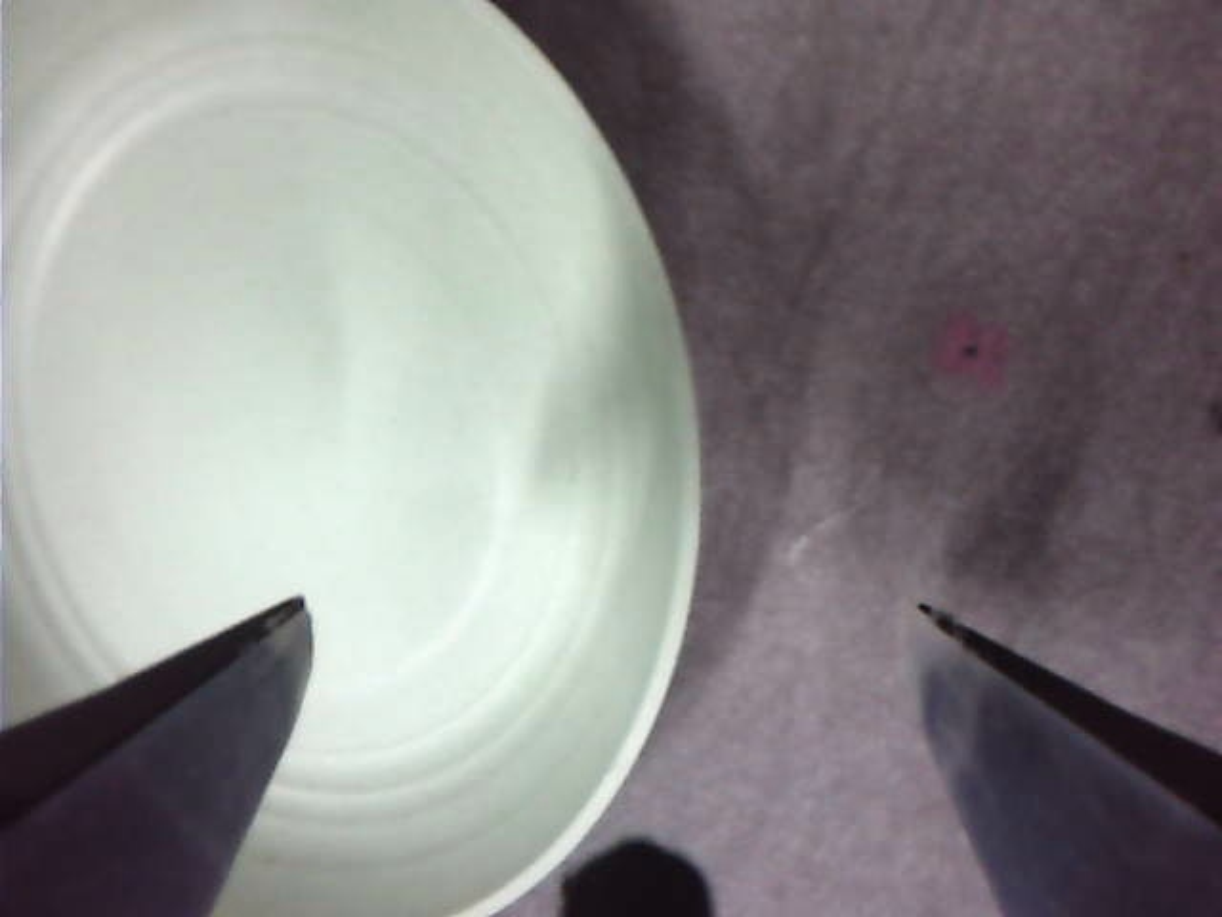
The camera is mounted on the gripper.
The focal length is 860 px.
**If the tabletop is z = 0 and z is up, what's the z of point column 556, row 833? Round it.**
0.02 m

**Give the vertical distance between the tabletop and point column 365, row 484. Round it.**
0.00 m

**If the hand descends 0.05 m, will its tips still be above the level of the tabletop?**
nope

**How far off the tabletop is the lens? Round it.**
0.16 m

